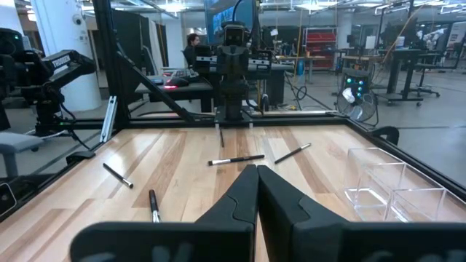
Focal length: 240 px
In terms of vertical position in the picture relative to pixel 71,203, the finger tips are further up.
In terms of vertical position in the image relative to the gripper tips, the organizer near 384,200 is further down.
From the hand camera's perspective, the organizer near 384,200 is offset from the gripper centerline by 7.4 inches down.
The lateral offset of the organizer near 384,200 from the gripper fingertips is 9.4 inches right.
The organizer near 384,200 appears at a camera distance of 15.3 inches.
